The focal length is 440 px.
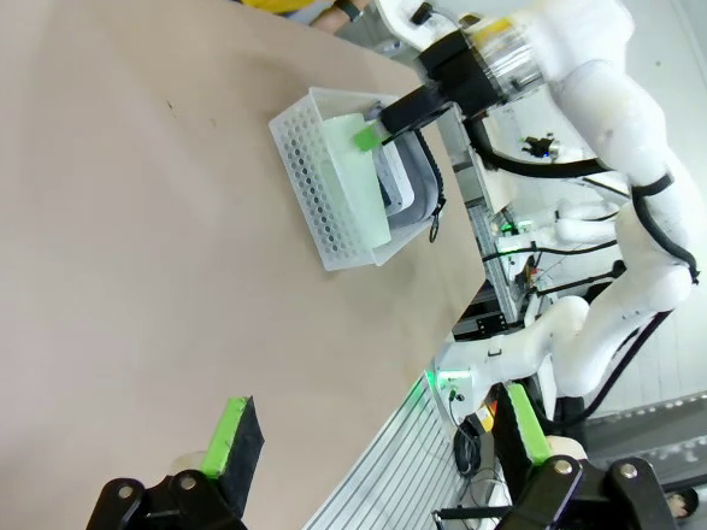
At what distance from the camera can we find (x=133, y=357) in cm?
29.1

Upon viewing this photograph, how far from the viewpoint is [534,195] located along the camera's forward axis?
113.31 inches

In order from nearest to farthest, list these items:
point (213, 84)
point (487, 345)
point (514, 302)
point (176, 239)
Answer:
point (176, 239)
point (213, 84)
point (487, 345)
point (514, 302)

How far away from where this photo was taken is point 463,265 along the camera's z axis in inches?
39.11

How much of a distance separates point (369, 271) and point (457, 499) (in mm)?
740

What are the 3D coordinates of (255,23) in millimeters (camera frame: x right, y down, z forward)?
(-131, -330, 526)

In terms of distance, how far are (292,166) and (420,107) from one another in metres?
0.171

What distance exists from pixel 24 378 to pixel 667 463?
2.908 m

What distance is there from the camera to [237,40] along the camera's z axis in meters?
0.482

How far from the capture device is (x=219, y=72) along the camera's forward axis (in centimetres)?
44.4

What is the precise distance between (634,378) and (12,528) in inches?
141.36

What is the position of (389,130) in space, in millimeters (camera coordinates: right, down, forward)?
(38, -140, 442)

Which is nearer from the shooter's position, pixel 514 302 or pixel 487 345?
pixel 487 345

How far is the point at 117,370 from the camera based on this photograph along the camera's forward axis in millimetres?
277

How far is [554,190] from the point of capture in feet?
9.190

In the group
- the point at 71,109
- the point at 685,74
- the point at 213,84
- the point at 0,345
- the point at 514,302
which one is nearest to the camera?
the point at 0,345

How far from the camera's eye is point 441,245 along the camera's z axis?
0.902 m

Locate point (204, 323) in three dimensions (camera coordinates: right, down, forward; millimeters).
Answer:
(-127, 50, 357)

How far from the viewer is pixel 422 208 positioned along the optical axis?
0.642 m

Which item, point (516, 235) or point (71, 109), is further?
point (516, 235)

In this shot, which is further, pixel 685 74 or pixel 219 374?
pixel 685 74

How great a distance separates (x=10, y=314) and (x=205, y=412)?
177 millimetres

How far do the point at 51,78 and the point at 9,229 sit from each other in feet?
0.428
